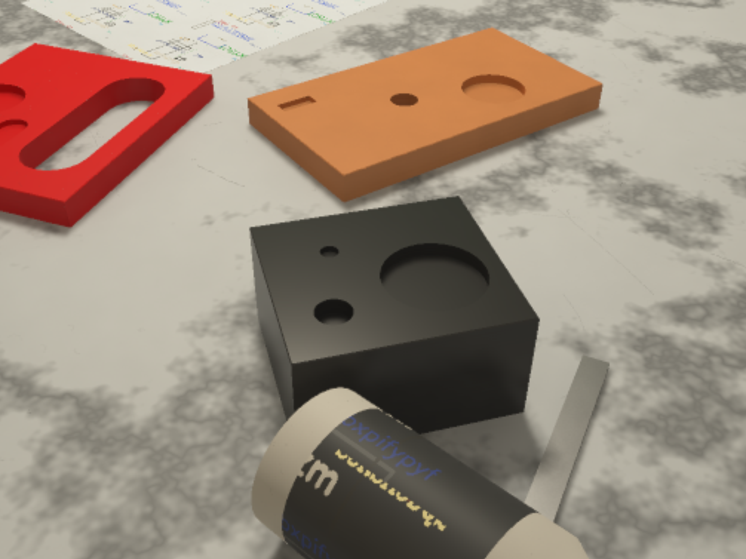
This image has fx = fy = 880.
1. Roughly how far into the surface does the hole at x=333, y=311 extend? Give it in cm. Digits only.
0.7
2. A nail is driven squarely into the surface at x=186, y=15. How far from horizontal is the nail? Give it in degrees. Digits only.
90
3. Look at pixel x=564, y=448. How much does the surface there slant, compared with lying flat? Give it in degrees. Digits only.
0
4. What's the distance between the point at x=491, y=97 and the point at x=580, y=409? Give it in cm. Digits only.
26.8
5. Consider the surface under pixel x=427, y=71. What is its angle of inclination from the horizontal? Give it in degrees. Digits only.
0
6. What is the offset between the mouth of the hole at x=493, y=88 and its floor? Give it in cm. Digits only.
0.6
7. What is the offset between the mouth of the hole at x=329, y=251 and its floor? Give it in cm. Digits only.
0.3
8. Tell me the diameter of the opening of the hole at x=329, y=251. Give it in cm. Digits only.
0.8
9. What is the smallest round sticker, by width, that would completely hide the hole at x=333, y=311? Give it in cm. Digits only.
1.6
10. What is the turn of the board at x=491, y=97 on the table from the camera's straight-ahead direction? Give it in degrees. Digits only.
55
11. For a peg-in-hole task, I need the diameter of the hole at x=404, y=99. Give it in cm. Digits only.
1.8
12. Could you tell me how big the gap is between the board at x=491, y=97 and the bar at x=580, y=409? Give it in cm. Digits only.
16.8
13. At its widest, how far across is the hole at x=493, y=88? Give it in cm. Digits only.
4.1
